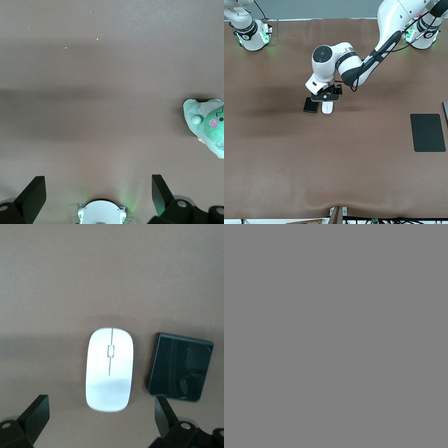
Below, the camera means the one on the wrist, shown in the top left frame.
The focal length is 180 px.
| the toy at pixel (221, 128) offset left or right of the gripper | 24 centimeters right |
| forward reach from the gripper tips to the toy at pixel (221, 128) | 20 centimeters |
